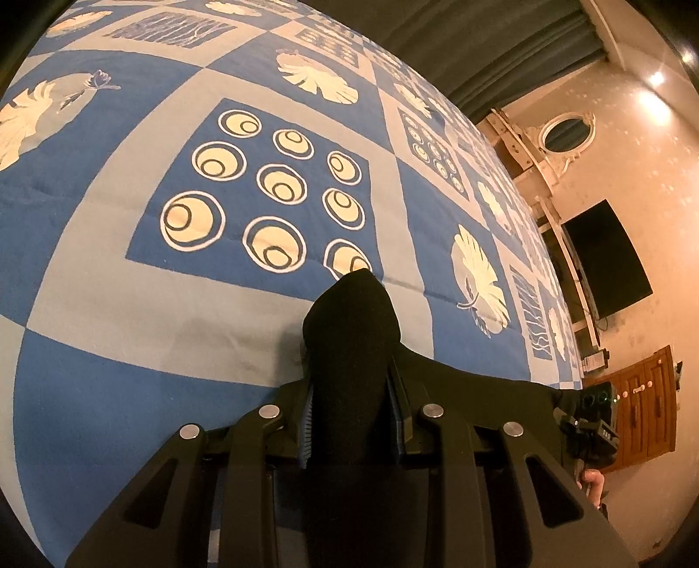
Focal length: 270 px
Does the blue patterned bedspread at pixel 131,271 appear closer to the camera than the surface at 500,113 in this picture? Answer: yes
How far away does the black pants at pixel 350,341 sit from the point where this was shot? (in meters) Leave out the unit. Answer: 0.103
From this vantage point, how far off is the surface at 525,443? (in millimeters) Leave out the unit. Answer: 54
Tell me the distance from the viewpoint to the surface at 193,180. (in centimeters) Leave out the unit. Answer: 11.8
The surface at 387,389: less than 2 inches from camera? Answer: no
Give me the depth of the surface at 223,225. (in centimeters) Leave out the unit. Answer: 12.1
